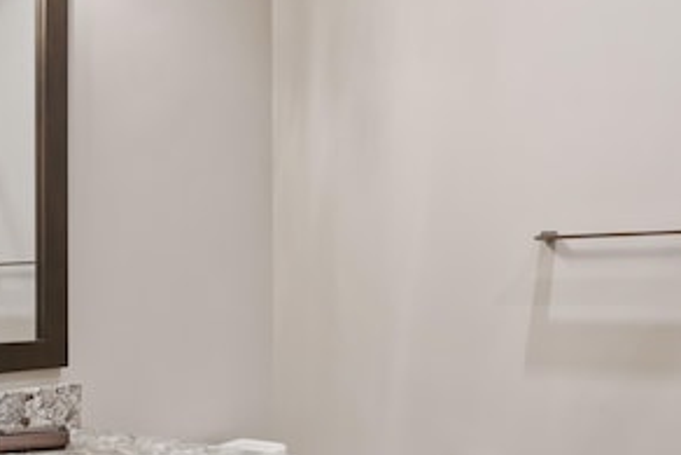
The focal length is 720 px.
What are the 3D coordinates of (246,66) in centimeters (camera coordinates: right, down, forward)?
(-29, -47, 225)

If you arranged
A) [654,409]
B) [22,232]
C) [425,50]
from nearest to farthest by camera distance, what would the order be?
[22,232]
[654,409]
[425,50]

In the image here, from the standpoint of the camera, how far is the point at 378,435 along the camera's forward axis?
6.93ft

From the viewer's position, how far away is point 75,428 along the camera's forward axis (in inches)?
59.8

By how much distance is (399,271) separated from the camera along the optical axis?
6.98 feet

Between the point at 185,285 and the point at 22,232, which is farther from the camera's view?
the point at 185,285

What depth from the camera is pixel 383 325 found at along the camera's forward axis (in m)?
2.14

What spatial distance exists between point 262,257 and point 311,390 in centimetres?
45

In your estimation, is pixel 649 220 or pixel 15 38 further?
pixel 649 220

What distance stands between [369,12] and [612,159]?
0.84 metres

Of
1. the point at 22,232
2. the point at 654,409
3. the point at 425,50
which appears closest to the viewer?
the point at 22,232

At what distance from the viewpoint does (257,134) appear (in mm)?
2290

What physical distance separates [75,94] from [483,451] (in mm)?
1376

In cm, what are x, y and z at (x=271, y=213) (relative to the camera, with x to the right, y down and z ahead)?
(-22, -4, 234)

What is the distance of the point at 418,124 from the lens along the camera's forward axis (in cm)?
214

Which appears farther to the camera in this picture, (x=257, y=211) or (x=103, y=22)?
(x=257, y=211)

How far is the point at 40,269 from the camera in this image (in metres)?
1.51

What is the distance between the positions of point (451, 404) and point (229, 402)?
0.64 m

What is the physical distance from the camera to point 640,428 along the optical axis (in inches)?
70.0

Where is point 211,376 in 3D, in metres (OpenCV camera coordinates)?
(-0.36, 0.42, 1.99)

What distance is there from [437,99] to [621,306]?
762 millimetres

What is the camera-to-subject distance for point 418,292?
2092mm

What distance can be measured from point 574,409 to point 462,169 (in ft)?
2.35
